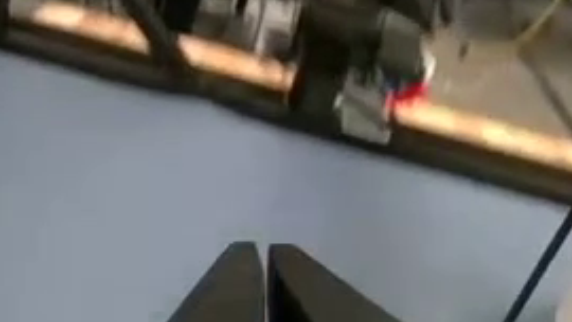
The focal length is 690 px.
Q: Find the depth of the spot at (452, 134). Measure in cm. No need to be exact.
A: 81 cm
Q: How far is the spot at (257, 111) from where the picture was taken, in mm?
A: 738 mm
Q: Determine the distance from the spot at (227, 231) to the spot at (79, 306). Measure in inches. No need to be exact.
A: 6 in
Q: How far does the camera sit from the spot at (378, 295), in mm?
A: 533 mm
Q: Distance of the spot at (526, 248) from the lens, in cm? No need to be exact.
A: 66 cm
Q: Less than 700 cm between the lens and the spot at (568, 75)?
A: Yes
